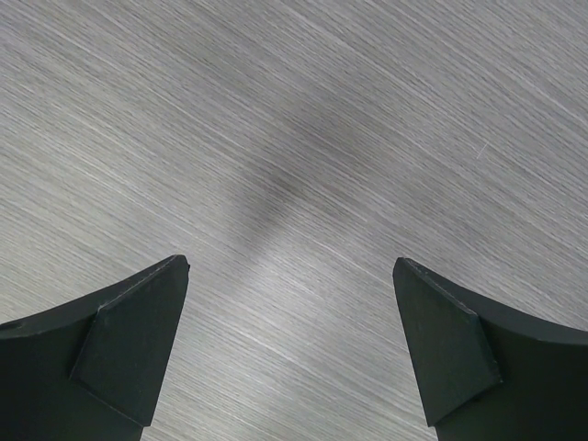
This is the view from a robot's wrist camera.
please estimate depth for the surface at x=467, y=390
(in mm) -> The depth is 87 mm.
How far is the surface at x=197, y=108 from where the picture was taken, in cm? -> 24.7 cm from the camera.
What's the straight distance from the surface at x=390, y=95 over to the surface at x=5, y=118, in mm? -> 266 mm
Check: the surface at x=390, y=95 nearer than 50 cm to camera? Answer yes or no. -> Yes
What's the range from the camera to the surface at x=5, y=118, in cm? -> That's 24.4 cm.
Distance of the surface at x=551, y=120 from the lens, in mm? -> It's 257 mm away.
